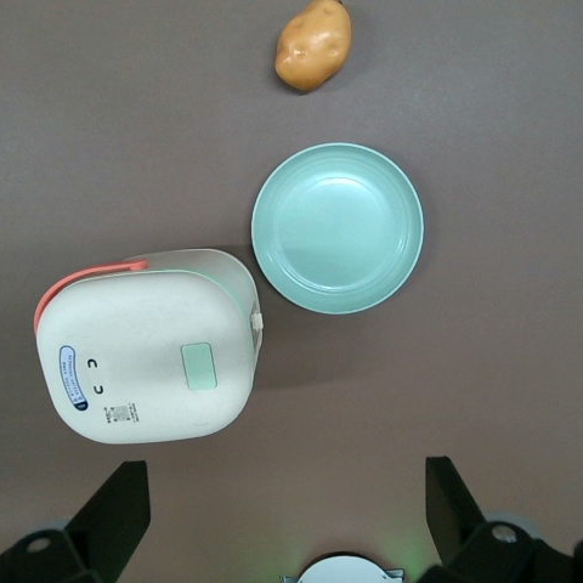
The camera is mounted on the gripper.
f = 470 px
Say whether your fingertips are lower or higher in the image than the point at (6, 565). In the image, the fingertips appear higher than the point at (6, 565).
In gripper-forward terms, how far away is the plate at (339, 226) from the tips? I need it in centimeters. Around 42.4 cm forward.
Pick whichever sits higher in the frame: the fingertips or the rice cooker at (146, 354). In the frame, the rice cooker at (146, 354) appears higher than the fingertips.
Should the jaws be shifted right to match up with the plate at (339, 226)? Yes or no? Yes.
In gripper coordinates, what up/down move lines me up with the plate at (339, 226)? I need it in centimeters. For the arm to point straight at the plate at (339, 226), its up/down shift in the gripper frame is 7.9 cm up.
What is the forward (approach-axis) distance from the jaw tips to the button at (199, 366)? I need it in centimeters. Estimated 25.7 cm.
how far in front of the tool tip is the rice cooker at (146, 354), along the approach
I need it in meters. 0.254 m forward.
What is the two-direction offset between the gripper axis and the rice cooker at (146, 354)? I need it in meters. Go 0.146 m to the left and 0.034 m down.
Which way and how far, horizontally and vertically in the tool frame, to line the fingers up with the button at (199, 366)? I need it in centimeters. Aligning the claw with the button at (199, 366) in the gripper's own frame takes 10.0 cm to the left and 4.6 cm down.
